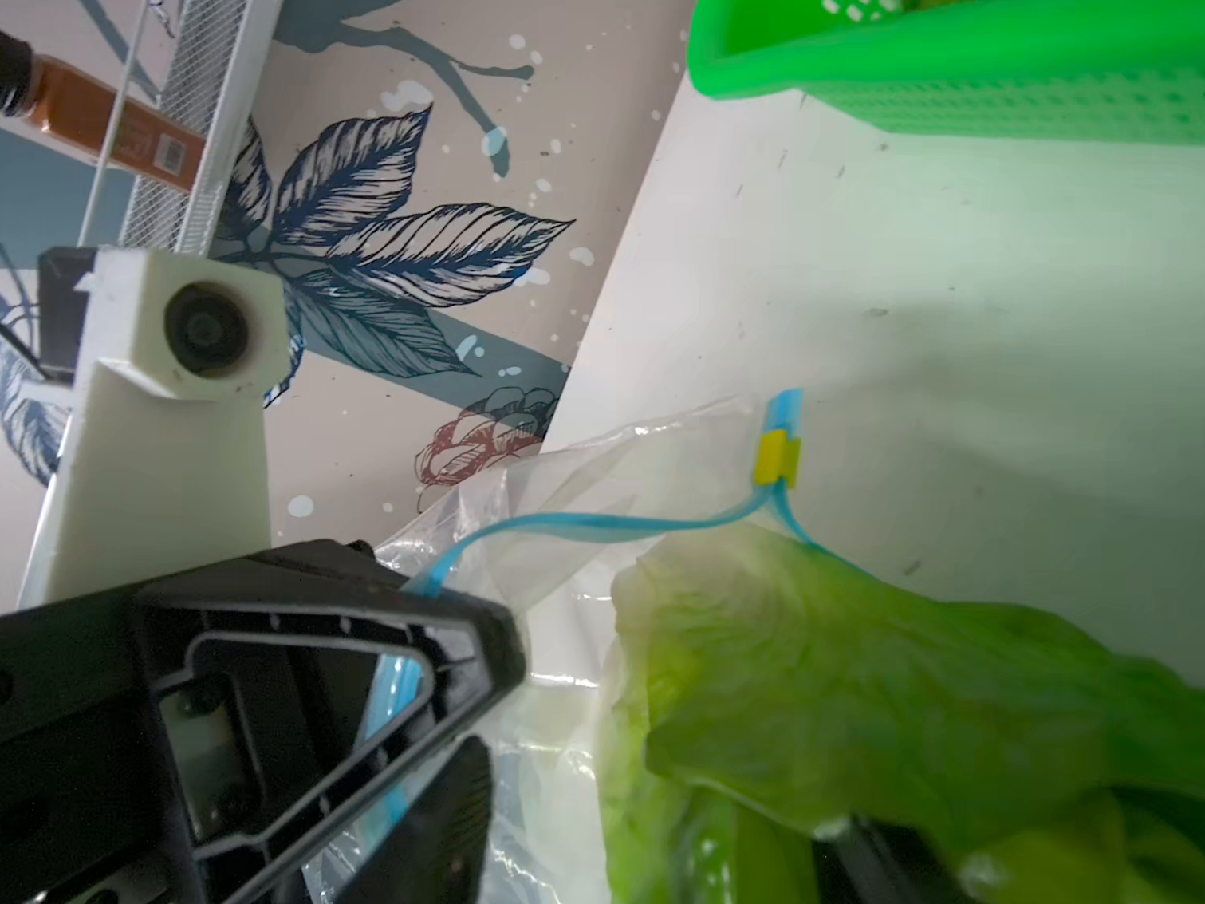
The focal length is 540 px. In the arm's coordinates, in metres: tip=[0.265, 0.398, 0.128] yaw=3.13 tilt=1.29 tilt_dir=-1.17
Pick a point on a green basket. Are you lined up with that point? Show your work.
Green basket: pixel (1116, 57)
Where the gripper would land if it went straight down: (991, 802)
Offset right in the picture ~ 0.102 m
Offset up in the picture ~ 0.092 m
Picture right, in the arm's axes = (cos(yaw), sin(yaw)) = (cos(3.13), sin(3.13)) = (-1.000, 0.012)
Picture up, in the arm's axes = (-sin(yaw), cos(yaw)) = (-0.012, -1.000)
Move = offset right * picture right + offset up * picture up = 0.102 * (-1.000, 0.012) + 0.092 * (-0.012, -1.000) = (-0.103, -0.091) m
Goal = tip + move = (0.265, 0.398) + (-0.103, -0.091) = (0.162, 0.307) m
Distance to move = sqrt((-0.103)**2 + (-0.091)**2) = 0.137 m
Lined up (within 0.02 m)? 0.137 >= 0.02, so no
